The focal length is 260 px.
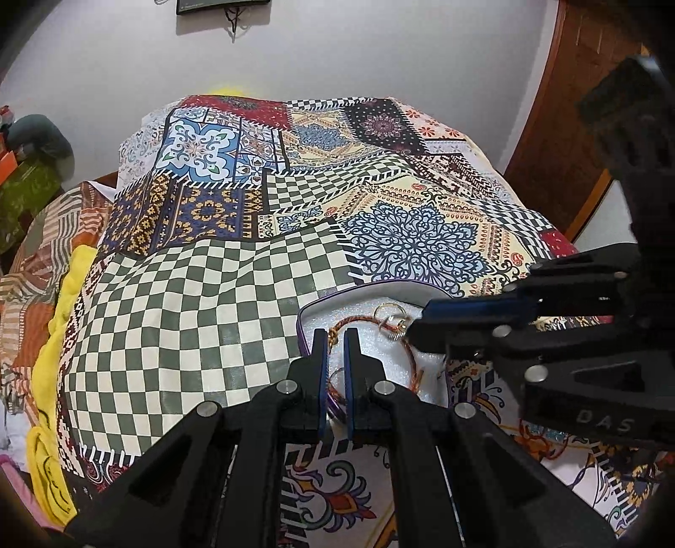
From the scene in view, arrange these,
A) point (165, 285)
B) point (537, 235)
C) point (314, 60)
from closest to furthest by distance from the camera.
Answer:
point (165, 285) → point (537, 235) → point (314, 60)

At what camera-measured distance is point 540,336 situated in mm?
63

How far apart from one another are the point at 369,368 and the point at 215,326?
0.12 metres

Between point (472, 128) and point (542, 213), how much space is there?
2.597ft

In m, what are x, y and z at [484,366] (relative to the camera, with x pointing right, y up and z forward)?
(0.094, -0.061, 0.140)

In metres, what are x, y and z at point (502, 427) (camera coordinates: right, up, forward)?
(0.092, -0.088, 0.104)

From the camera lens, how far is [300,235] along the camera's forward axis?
240 millimetres

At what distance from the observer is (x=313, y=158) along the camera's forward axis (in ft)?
1.37

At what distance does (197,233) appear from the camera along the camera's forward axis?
24.1cm

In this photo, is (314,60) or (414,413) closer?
(414,413)

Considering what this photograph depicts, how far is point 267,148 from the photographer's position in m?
0.39

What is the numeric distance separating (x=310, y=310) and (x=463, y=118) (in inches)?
71.42

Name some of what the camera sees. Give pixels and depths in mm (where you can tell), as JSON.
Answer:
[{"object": "bed", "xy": [190, 320], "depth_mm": 158}, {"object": "tray", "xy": [371, 290], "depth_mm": 163}, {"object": "red-and-gold braided bracelet", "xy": [411, 358]}]

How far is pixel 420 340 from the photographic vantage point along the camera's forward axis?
117 millimetres

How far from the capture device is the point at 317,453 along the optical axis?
0.12 meters

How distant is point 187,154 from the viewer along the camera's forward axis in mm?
295

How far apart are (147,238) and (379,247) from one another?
236 mm

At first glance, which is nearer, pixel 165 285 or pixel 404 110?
pixel 165 285
